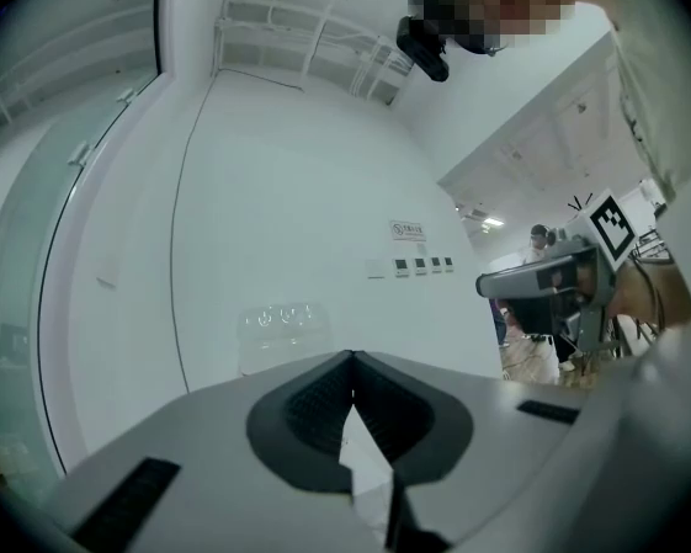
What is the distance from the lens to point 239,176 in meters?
0.669

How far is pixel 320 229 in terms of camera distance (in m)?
0.771

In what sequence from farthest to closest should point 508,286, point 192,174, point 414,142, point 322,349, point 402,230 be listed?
point 414,142 > point 402,230 > point 192,174 > point 322,349 > point 508,286

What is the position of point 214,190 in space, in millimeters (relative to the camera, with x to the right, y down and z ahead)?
(-527, -339, 609)

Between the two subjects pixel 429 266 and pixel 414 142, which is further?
pixel 414 142

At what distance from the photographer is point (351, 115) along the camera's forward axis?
1173 millimetres

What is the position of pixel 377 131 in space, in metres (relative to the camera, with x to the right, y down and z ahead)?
(0.263, -1.172, 1.237)

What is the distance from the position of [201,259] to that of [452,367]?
1231 millimetres

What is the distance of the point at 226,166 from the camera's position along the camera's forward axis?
0.650 meters

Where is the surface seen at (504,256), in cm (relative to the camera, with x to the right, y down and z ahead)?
(547.7, -58.9, 524.6)

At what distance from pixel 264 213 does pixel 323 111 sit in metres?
1.022

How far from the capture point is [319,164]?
0.872 m

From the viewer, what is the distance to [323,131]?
97.2 centimetres

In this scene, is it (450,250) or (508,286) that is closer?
(508,286)

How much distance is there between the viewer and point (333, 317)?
0.692 meters

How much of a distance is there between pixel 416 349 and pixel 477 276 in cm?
79.8

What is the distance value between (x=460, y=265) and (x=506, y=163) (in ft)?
11.455

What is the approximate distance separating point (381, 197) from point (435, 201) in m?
0.531

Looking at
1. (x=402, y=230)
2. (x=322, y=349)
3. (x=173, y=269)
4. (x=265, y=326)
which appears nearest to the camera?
(x=265, y=326)

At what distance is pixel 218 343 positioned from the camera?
504 millimetres

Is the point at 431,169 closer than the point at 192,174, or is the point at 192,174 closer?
the point at 192,174

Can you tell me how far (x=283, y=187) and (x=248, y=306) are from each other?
0.526 meters

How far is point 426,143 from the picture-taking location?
1.353m
